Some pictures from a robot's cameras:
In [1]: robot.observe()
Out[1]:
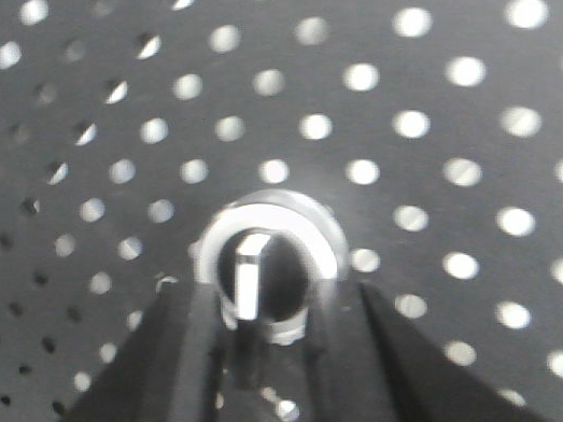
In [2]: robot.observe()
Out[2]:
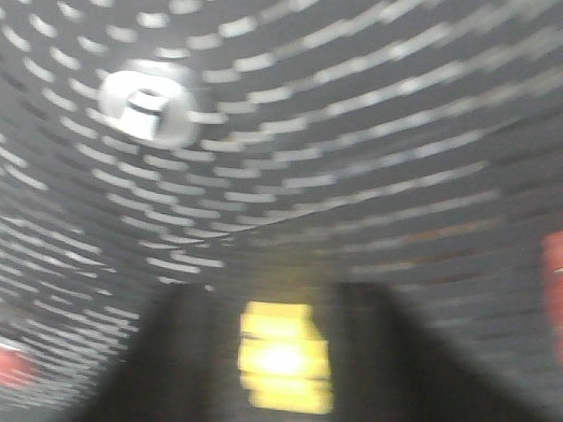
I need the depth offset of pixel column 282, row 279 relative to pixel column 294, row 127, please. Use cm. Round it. about 5 cm
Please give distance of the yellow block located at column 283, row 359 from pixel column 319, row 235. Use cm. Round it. about 6 cm
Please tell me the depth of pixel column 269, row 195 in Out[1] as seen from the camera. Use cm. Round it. about 14 cm
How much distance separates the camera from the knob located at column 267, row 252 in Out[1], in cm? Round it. about 13 cm
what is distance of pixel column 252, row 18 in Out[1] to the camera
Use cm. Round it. about 13 cm
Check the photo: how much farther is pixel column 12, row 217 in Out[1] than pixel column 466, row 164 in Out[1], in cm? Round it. about 4 cm
